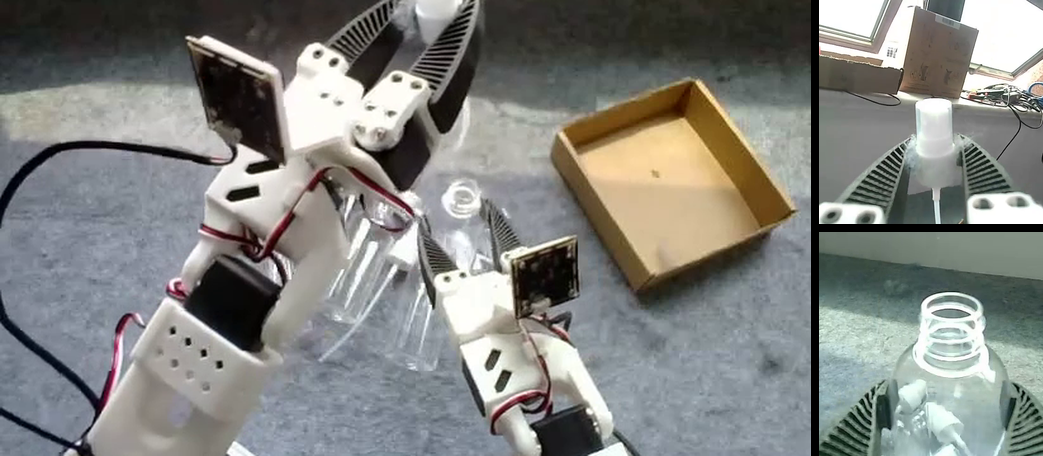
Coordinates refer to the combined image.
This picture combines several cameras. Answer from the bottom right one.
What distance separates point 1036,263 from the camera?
1.406ft

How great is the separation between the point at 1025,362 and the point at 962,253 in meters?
0.222

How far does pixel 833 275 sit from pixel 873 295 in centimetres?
10.1

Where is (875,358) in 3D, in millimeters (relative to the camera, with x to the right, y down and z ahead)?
(-59, 15, 336)

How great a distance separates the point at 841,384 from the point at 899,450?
0.203 meters

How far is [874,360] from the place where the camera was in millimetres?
334

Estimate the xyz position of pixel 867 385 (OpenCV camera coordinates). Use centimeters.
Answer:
(-6.0, 3.9, 30.6)

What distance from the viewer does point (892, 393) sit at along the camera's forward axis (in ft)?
0.382

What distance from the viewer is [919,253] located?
1.626 ft

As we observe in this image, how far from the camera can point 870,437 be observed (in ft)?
0.317

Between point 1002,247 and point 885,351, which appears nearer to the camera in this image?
point 885,351

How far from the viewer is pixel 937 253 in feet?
1.582

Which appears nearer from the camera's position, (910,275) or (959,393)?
(959,393)

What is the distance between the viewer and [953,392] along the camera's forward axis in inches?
4.27

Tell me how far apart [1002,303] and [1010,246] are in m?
0.090

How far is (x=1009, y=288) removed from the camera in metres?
0.429

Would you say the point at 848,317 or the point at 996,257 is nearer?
the point at 848,317
